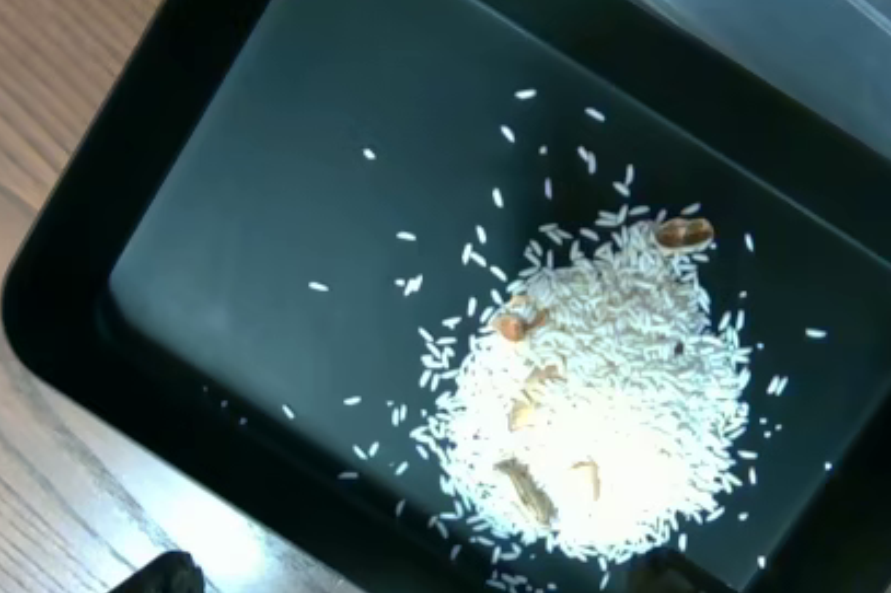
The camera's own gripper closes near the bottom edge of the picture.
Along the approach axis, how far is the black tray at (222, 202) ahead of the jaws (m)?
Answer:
The black tray at (222, 202): 0.173 m.
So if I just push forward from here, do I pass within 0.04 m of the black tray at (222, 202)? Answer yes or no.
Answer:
No
